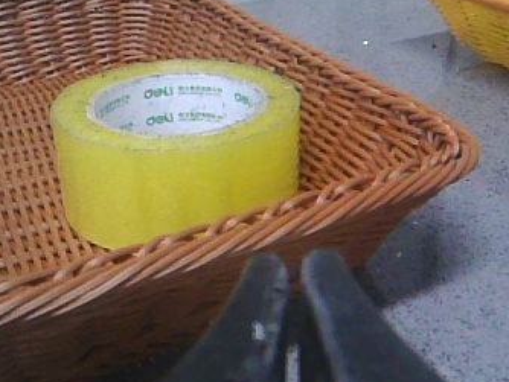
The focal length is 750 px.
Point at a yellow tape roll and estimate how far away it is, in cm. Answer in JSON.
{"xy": [169, 145], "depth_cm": 29.3}
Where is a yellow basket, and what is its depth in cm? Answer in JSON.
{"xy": [497, 0], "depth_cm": 49.5}
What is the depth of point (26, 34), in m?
0.49
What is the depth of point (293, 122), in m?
0.32
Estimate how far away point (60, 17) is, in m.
0.50
